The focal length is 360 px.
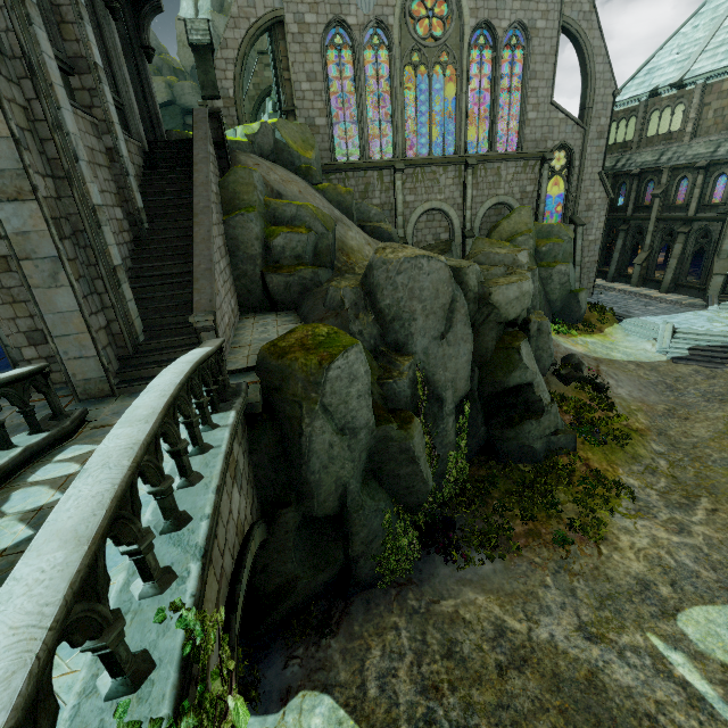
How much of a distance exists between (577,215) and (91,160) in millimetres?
29705

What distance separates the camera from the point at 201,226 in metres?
10.2

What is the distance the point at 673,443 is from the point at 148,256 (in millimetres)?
20697

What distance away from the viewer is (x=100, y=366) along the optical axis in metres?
8.09

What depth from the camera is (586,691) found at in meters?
7.55

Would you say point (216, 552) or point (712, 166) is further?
point (712, 166)

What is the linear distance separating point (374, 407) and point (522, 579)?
630 centimetres

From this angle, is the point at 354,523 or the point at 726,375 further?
the point at 726,375

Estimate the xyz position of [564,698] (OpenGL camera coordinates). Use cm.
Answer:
(410, -684, -744)

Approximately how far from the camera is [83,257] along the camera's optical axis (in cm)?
792

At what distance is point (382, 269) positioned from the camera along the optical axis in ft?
34.8

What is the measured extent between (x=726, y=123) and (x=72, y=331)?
38351 millimetres

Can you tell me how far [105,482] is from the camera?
98.5 inches

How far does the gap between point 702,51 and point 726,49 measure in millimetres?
1968

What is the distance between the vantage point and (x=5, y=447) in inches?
220

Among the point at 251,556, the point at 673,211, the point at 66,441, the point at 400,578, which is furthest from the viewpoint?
the point at 673,211

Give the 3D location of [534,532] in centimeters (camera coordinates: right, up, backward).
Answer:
(527, -524, -1128)

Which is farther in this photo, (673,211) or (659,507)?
(673,211)

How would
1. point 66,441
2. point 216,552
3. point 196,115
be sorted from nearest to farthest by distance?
1. point 216,552
2. point 66,441
3. point 196,115

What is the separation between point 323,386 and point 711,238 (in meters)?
32.2

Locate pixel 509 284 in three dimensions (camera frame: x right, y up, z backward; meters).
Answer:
(4.82, 2.63, -12.09)

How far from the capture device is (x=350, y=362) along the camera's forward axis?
8.22 m

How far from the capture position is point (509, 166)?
24.6 meters
